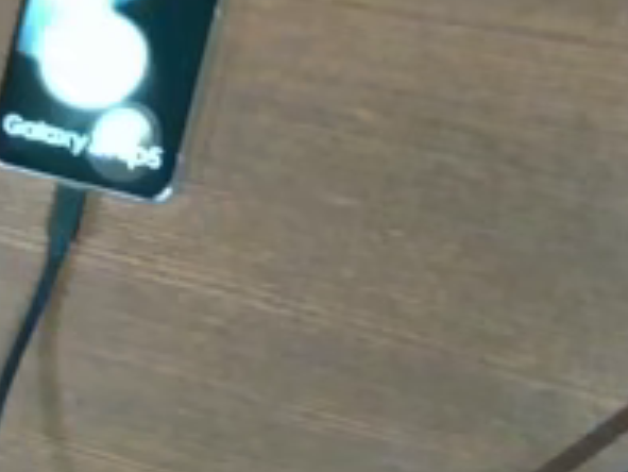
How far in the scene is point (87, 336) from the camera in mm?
349

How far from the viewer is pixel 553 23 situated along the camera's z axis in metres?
0.336

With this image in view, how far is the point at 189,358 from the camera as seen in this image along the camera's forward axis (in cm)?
34.4

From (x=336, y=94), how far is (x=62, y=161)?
96mm

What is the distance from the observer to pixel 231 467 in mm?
340

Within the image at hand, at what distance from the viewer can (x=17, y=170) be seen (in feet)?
1.165

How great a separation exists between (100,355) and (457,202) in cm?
12.8

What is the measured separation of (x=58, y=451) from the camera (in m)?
0.348

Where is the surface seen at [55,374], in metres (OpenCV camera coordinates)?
(-0.089, 0.048, 0.349)

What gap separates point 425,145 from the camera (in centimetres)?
33.8

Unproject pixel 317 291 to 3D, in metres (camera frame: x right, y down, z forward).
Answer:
(0.000, 0.018, 0.340)

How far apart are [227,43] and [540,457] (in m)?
0.165

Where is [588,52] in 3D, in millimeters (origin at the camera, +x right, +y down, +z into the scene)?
(84, -57, 334)

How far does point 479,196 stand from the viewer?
0.336 metres

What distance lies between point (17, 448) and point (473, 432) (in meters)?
0.152

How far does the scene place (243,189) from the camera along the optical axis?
0.345 meters

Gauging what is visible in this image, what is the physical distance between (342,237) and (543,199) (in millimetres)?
63

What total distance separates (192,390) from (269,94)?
0.102 meters
